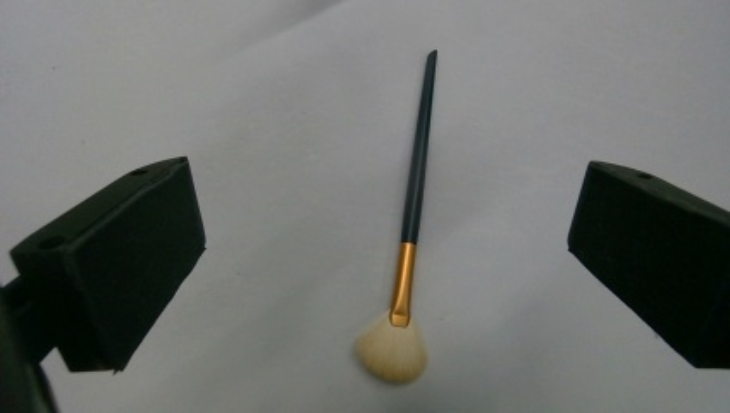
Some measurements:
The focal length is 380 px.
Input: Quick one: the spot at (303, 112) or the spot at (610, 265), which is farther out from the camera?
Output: the spot at (303, 112)
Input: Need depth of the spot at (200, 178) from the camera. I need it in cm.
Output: 17.8 centimeters
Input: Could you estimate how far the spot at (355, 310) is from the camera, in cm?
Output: 16.0 centimeters
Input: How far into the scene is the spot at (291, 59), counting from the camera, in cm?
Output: 20.2 centimeters
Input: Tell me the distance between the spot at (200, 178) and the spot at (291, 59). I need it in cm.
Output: 8.0 centimeters
